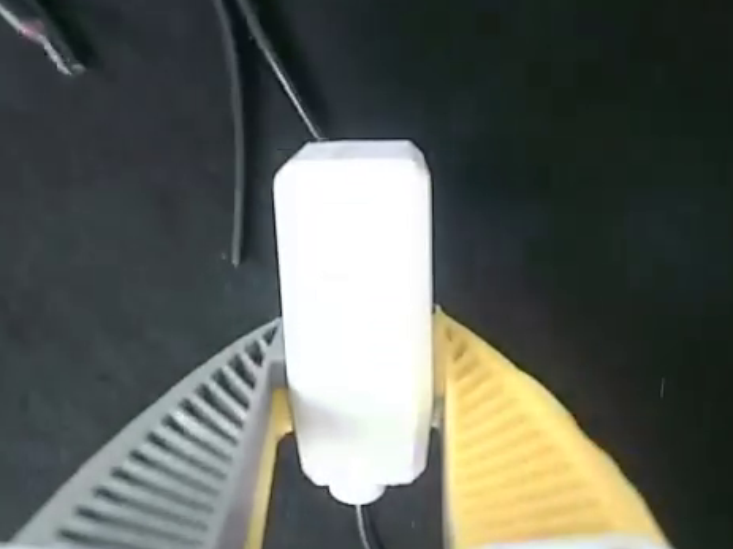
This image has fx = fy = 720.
Operator: Is the spot at [230, 68] more than 40 centimeters from where the picture was taken?
Robot: No
Operator: what is distance of the spot at [241, 212] to the camera
A rough figure will do.
Robot: The depth is 16 centimeters.
Operator: Does the spot at [176, 288] or the spot at [315, 333] sit farther from the camera?
Robot: The spot at [176, 288] sits farther back.
Operator: is the spot at [589, 166] closer than 20 centimeters to the camera
Robot: Yes
Operator: I want to know how far the spot at [68, 399] is from the camera. A rough figure will do.
Robot: The depth is 18 centimeters.
Operator: Report the depth value at the spot at [679, 339]. A rough figure will do.
Robot: 17 centimeters or so.
